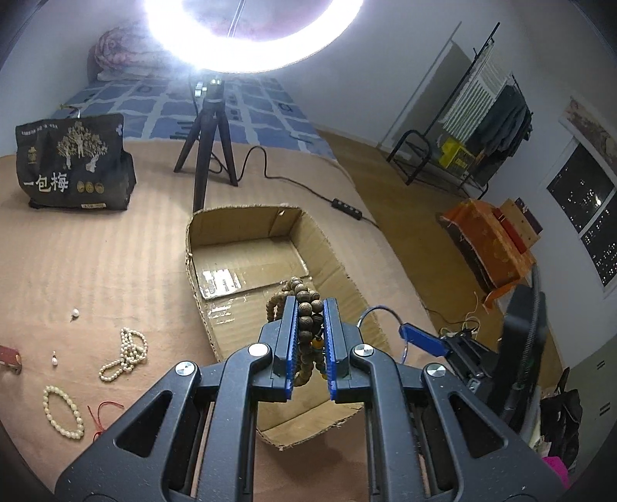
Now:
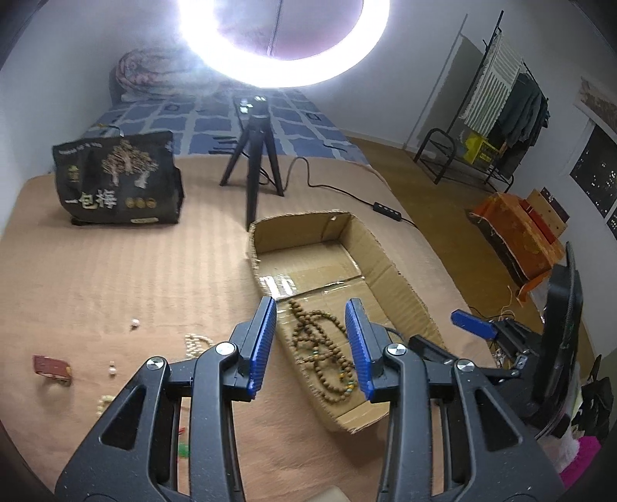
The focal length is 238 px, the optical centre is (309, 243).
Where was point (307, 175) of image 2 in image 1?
[264, 166]
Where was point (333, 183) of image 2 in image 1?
[292, 175]
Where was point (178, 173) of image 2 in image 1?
[129, 157]
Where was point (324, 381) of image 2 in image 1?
hidden
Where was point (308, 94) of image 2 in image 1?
[283, 83]
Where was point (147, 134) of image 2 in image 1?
[100, 117]
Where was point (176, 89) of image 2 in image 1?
[152, 70]
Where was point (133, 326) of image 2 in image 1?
[73, 317]
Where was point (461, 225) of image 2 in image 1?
[429, 228]
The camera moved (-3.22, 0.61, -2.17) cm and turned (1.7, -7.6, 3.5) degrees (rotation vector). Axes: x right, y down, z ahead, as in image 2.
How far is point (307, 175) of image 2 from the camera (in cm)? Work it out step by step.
In image 1: (264, 166)
Lens distortion: small
With the camera's turn undone = (264, 166) rotated by (-1.7, 7.6, -3.5) degrees = (292, 177)
Shift in x = 292 - 307 = -15 px
Pixels from centre = 292 - 309 = -17 px
Depth = (focal length * move right - pixels from centre * move ahead) / shift = (238 * (-3.22) - (-17) * (-2.17)) / (-15) = (-766.36 - 36.89) / (-15) = -803.25 / (-15) = 53.5 cm
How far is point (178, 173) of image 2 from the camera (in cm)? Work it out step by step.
In image 1: (129, 157)
Lens distortion: too large to triangulate
Depth ≈ 31.2 cm
